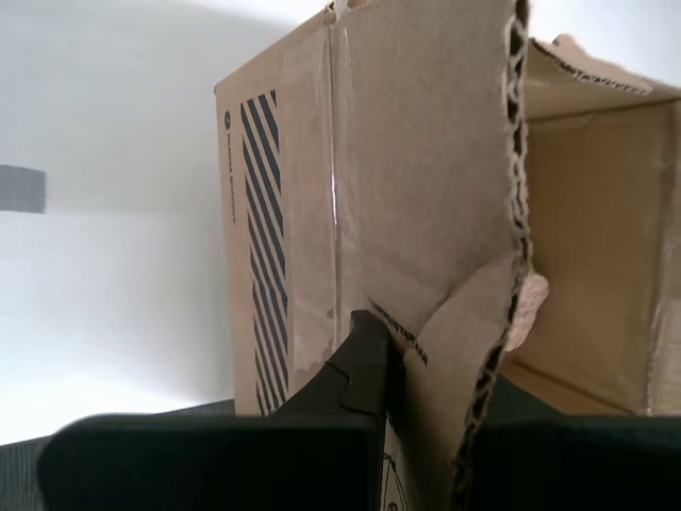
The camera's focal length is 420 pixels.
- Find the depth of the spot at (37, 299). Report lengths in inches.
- I'd estimate 7.2 inches.
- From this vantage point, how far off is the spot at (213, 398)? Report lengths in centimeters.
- That's 23.5 centimeters.
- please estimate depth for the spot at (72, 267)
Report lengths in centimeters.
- Somewhere near 18.9 centimeters.
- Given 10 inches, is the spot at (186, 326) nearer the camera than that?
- Yep
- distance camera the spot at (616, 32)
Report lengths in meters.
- Looks like 0.419 meters.
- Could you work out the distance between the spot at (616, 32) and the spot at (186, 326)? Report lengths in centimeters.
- It's about 48.5 centimeters.
